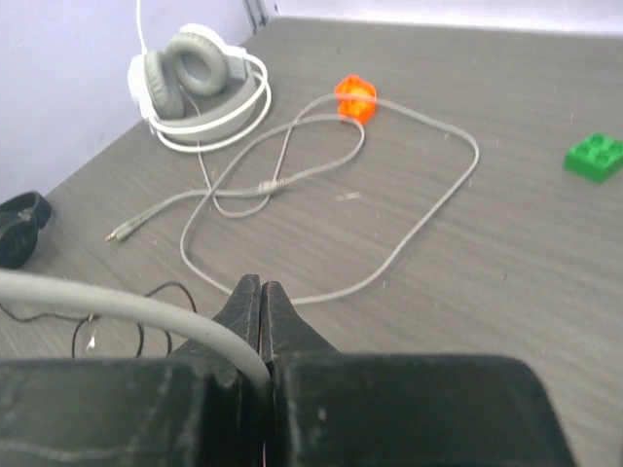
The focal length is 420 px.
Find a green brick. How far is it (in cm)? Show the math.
Position in the image: (599, 156)
Edge pixels: (589, 178), (606, 135)
Size in the image = √((606 − 589)² + (178 − 135)²) = 46 px
Real size ≈ 3.9 cm
Depth = focal length × real size / size in the image = 420 × 3.9 / 46 = 35.6 cm
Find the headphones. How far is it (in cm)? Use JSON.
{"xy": [195, 67], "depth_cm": 64.5}
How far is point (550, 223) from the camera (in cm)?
33.6
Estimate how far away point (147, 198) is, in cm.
54.2
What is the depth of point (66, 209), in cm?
59.1
